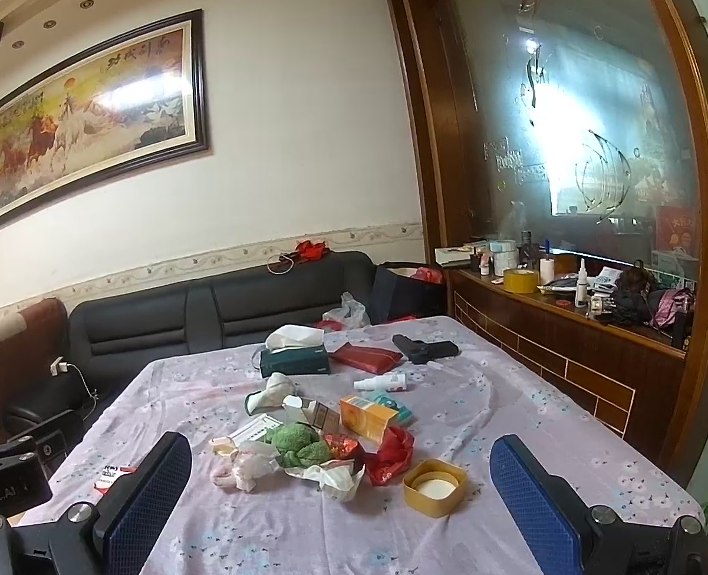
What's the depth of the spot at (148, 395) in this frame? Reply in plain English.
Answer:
0.70 m, roughly.
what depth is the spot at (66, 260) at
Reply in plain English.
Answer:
Approximately 1.77 m.
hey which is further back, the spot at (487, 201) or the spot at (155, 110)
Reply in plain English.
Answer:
The spot at (155, 110) is the farther one.
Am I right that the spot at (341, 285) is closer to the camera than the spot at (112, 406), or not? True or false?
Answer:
False.
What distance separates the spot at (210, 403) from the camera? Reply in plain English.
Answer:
The depth is 0.66 m.
